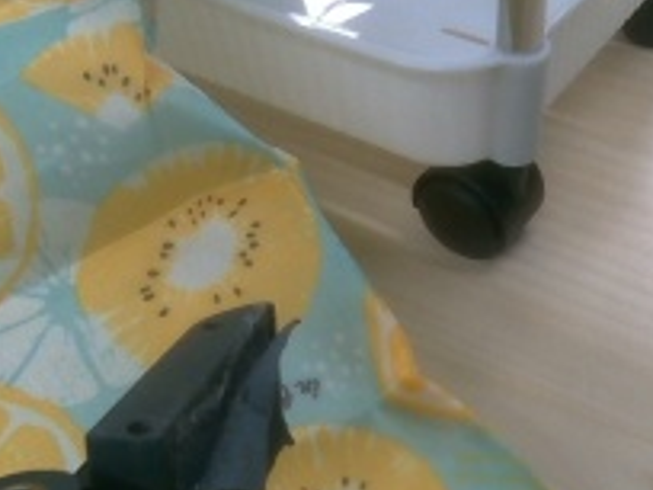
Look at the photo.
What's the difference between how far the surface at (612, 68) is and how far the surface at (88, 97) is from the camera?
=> 14.1 centimeters
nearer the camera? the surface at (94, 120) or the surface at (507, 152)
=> the surface at (94, 120)
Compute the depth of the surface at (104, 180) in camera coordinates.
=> 16.3 centimeters
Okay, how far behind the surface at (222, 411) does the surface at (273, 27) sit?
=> 14.1 centimeters
